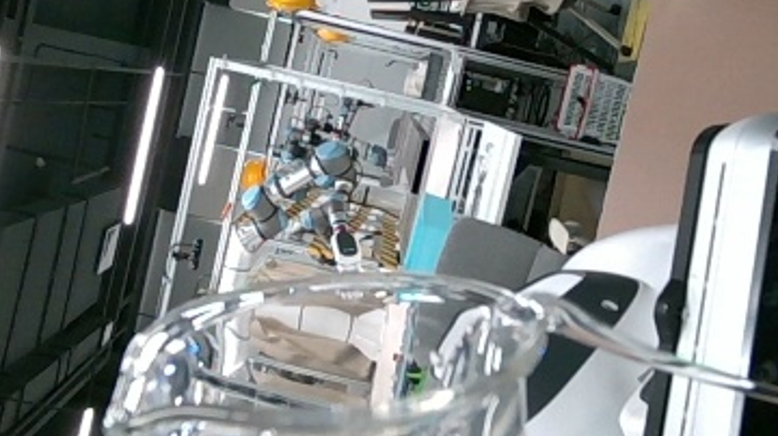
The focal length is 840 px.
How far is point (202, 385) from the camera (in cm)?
12.2
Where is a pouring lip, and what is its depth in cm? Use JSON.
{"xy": [370, 421], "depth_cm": 10.3}
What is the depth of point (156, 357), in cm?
12.3
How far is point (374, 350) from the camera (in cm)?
14.6
